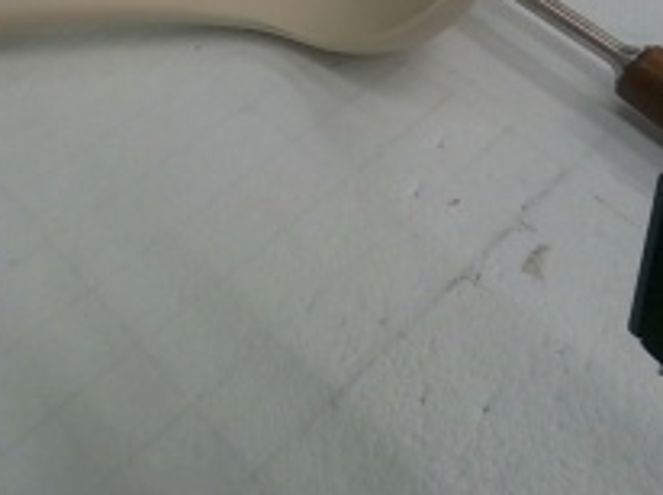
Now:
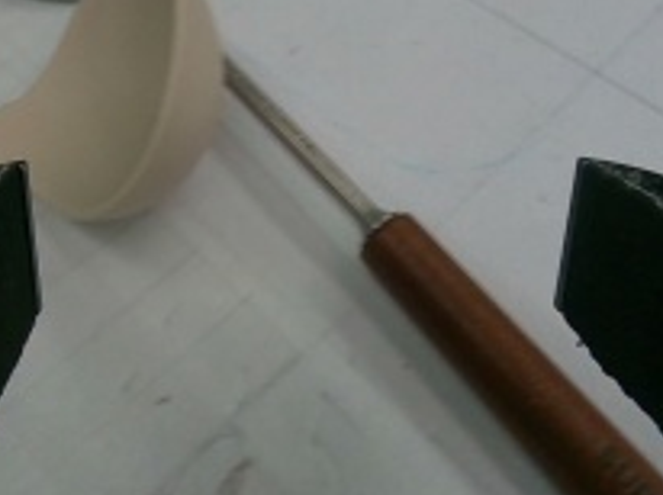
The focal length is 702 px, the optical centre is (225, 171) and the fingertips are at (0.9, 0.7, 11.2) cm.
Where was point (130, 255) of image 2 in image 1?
[394, 95]
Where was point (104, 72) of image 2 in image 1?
out of view
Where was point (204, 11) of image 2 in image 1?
out of view
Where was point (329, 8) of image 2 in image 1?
out of view
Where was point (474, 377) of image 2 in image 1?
out of view
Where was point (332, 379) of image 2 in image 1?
[601, 187]
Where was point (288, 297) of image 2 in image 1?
[545, 128]
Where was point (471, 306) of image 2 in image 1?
out of view
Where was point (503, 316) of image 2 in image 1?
out of view
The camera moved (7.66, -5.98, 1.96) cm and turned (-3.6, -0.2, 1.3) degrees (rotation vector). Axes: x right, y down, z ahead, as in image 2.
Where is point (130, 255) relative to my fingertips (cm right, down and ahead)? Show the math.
Same point in image 1: (394, 95)
Lens distortion: small
Corrected for the turn = (394, 95) rotated by (3.6, 0.2, -1.3) degrees = (396, 46)
Shift in x = 396 − 130 = 266 px
Pixels from centre = 396 − 225 = 171 px
Depth = (focal length × move right − pixels from centre × move ahead) / shift = (702 × 7.66 − 171 × 1.96) / 266 = (5377.32 − 335.16) / 266 = 5042.16 / 266 = 19.0 cm
Right of the camera = (x − centre x) × depth / focal length = (130 − 225) × 19.0 / 702 = -2.6 cm
Down from the camera = (y − centre y) × depth / focal length = (255 − 171) × 19.0 / 702 = 2.3 cm
Offset = (right, down, depth) − fingertips = (-2.6, 2.3, 19.0) − (0.9, 0.7, 11.2) = (-3.5, 1.6, 7.8) cm
Is that point where the fingertips would close? no
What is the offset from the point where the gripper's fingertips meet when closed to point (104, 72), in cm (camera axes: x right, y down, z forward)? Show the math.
Same point in image 1: out of view, so can't triangulate
Estimated depth ≈ 19.2 cm
Right of the camera = (x − centre x) × depth / focal length = (104 − 225) × 19.2 / 702 = -3.3 cm
Down from the camera = (y − centre y) × depth / focal length = (72 − 171) × 19.2 / 702 = -2.7 cm
Offset = (right, down, depth) − fingertips = (-3.3, -2.7, 19.2) − (0.9, 0.7, 11.2) = (-4.2, -3.4, 8.0) cm
Is that point where the fingertips would close? no
